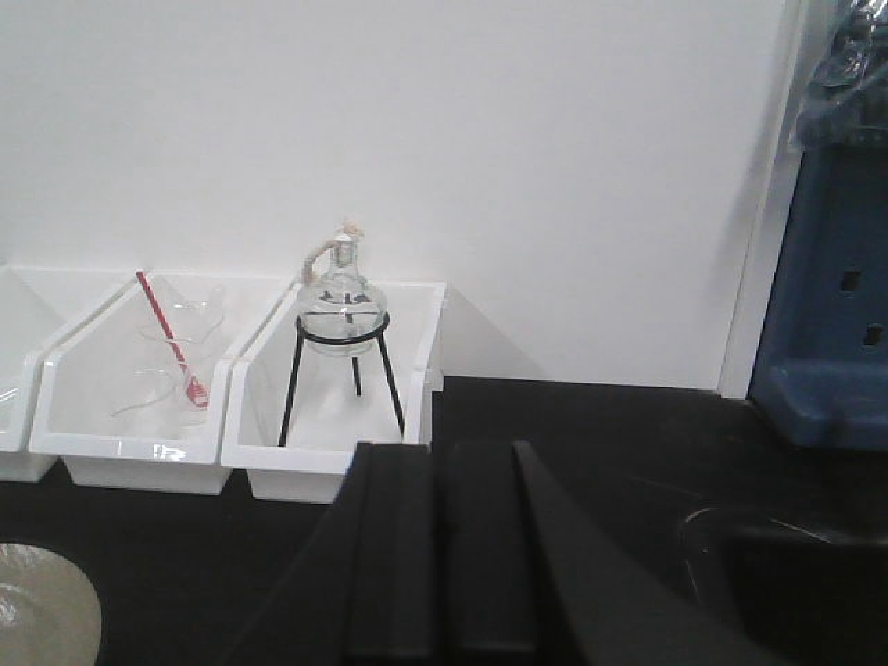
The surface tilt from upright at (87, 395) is 14 deg.
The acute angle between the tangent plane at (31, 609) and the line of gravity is 55 deg.
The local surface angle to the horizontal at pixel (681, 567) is 0 deg.
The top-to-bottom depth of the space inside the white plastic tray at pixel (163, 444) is 109 mm.
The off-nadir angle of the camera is 61 deg.
